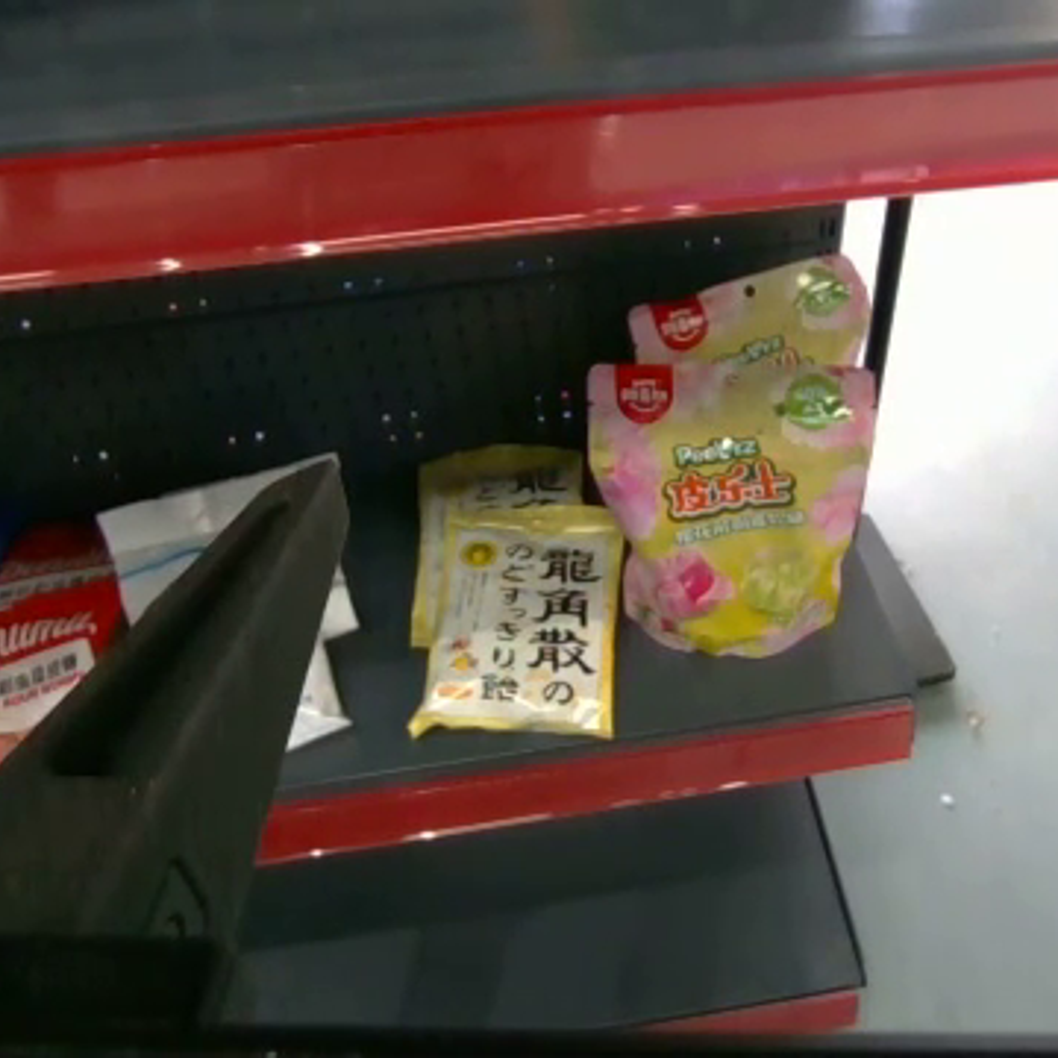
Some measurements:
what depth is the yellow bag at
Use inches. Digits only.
26.4

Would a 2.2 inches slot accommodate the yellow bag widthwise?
No

